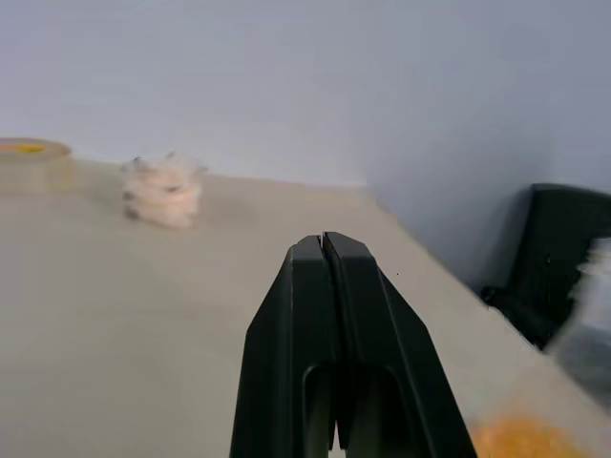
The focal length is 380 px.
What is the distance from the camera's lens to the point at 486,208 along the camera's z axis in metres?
0.837

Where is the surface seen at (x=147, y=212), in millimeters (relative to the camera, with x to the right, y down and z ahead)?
(-194, -22, 482)

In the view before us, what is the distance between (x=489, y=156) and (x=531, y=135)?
9.9 cm

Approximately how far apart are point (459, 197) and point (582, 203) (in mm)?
246

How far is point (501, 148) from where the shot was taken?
79.6 centimetres

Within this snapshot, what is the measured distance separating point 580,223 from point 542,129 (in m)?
0.215

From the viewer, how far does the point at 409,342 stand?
0.061 m

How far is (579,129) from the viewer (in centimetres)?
80.0

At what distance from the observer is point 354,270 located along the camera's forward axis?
71 mm

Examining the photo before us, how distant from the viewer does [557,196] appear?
2.577 ft

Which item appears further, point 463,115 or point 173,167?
point 463,115

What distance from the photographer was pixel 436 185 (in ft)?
2.633

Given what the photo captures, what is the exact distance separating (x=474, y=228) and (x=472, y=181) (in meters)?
0.112

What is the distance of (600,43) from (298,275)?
3.251 feet

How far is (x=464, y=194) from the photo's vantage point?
817mm

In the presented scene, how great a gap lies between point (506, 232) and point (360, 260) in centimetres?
92.0

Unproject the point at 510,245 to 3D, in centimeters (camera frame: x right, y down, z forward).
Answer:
(50.1, 3.9, 88.2)

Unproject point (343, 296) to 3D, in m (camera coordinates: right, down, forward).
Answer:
(0.008, 0.012, 0.066)

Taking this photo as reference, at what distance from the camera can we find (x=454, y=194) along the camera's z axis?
32.08 inches

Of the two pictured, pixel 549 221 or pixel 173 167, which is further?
pixel 549 221
